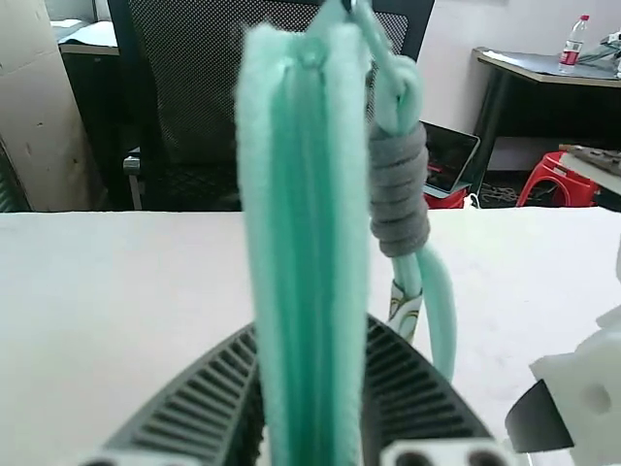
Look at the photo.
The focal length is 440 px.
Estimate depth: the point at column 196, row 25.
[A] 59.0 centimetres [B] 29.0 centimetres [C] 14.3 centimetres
A
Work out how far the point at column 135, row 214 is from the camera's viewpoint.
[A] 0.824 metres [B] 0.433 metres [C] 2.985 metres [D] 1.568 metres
B
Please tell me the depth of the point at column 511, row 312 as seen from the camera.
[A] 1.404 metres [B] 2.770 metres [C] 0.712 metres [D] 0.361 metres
D
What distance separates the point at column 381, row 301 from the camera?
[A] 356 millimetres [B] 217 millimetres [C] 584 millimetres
A
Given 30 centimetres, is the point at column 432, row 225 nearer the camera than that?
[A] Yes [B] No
B
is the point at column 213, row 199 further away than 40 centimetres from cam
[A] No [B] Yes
B
